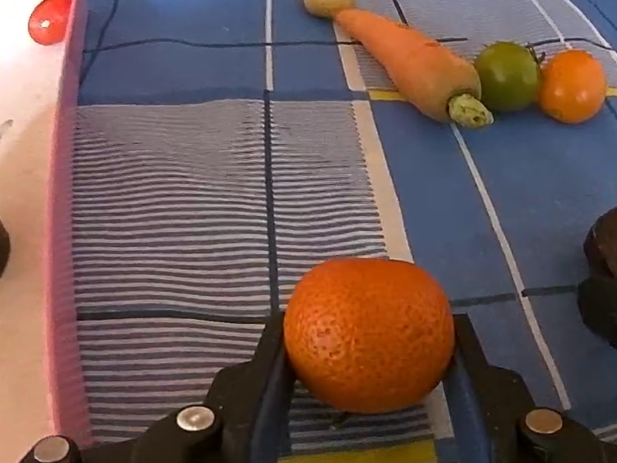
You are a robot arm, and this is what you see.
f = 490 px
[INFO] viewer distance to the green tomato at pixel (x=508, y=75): 20.2 cm.
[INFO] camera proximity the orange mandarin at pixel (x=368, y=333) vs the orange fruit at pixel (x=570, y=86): The orange mandarin.
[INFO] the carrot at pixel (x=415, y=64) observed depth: 19.9 cm.
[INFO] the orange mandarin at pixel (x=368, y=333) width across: 3.7 cm.
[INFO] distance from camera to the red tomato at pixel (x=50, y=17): 20.2 cm.
